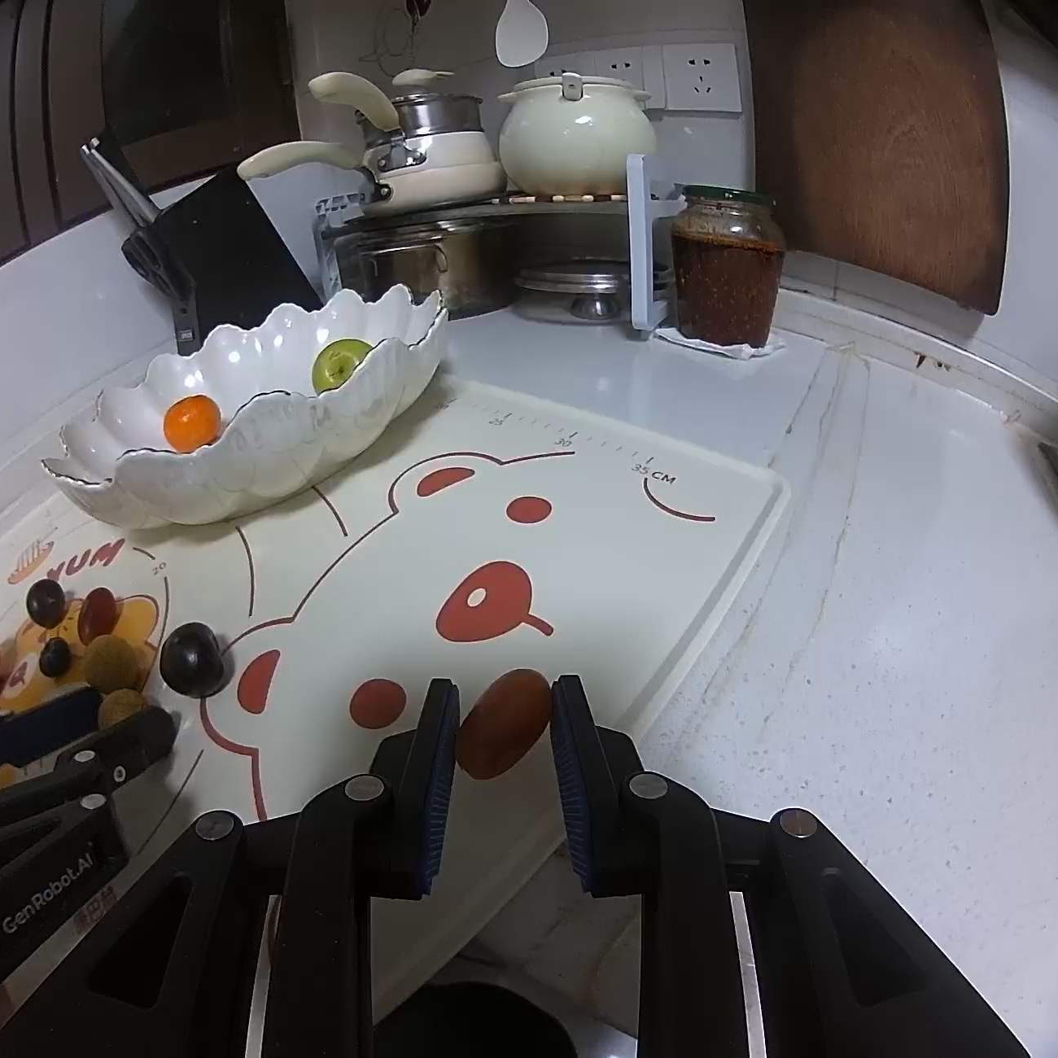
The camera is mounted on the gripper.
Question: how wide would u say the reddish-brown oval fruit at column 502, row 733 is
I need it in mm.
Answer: 18 mm

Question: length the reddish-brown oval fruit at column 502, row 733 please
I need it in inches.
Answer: 1.2 in

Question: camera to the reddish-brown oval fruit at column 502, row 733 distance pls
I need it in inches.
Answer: 4.5 in

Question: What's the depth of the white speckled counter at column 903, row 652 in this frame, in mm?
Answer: 147 mm

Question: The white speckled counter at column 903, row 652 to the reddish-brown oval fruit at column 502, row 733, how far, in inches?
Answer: 6.3 in

